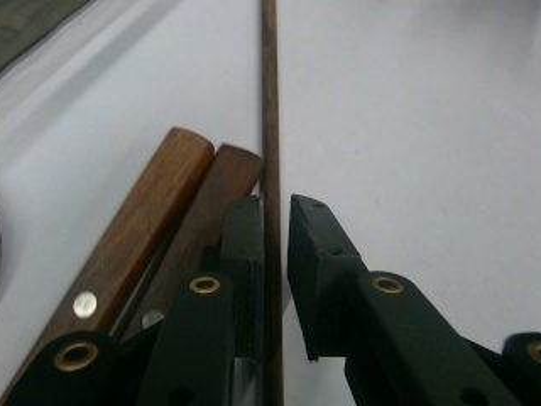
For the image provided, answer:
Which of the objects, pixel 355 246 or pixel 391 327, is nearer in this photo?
pixel 391 327

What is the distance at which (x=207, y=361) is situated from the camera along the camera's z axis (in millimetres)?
51

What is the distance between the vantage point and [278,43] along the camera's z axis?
16.3cm

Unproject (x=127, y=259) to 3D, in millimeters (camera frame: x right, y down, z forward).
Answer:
(-39, 15, 96)

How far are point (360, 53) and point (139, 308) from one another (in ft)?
0.469

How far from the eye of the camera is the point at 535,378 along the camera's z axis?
0.053 m

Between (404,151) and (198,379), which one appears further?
(404,151)

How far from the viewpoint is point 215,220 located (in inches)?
4.25

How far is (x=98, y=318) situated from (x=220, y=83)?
99mm

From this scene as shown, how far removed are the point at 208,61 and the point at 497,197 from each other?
0.124m

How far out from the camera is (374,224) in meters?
0.128

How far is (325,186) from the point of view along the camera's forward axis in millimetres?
131

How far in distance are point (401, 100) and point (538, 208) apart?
6.5cm

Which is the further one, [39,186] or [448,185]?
[448,185]

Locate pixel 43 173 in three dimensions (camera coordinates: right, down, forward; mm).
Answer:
(-75, -10, 115)

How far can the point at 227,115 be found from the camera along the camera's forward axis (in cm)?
13.9

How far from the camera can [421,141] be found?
5.89 inches

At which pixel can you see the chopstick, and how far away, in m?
(271, 127), 0.140 m
